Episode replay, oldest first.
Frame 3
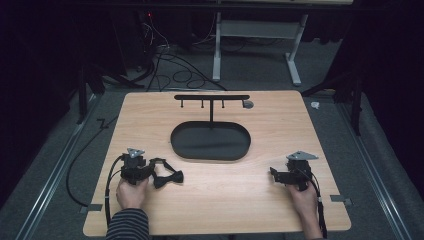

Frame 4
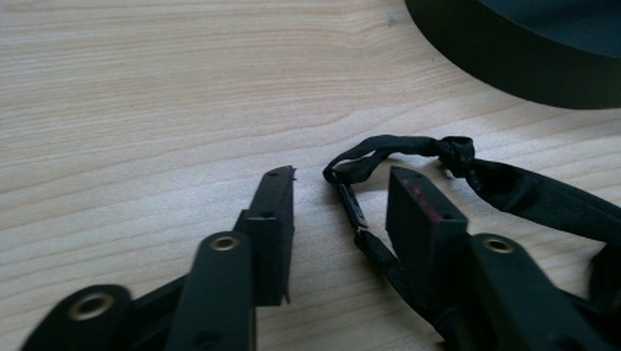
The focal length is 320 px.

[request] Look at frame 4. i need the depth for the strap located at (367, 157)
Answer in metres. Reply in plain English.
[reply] The strap located at (367, 157) is at a depth of 0.122 m.
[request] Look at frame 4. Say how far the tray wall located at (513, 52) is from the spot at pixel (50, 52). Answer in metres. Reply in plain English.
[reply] Between the tray wall located at (513, 52) and the spot at pixel (50, 52), the distance is 0.205 m.
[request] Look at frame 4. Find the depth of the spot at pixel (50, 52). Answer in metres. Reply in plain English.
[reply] The spot at pixel (50, 52) appears at a camera distance of 0.146 m.
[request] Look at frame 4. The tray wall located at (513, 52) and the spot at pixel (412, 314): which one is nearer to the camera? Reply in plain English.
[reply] Of the tray wall located at (513, 52) and the spot at pixel (412, 314), the one in front from the camera's view is the spot at pixel (412, 314).
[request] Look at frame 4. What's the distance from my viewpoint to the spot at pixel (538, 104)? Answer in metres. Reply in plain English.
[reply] In camera coordinates, the spot at pixel (538, 104) has a depth of 0.145 m.
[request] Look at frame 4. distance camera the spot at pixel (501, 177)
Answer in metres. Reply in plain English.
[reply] The distance from the camera to the spot at pixel (501, 177) is 0.118 m.
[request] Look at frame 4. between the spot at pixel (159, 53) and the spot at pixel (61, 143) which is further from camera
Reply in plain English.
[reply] Of the spot at pixel (159, 53) and the spot at pixel (61, 143), the more distant from the viewpoint is the spot at pixel (159, 53).
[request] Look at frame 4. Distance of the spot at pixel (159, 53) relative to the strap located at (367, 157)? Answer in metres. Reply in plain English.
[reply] The distance of the strap located at (367, 157) from the spot at pixel (159, 53) is about 0.109 m.
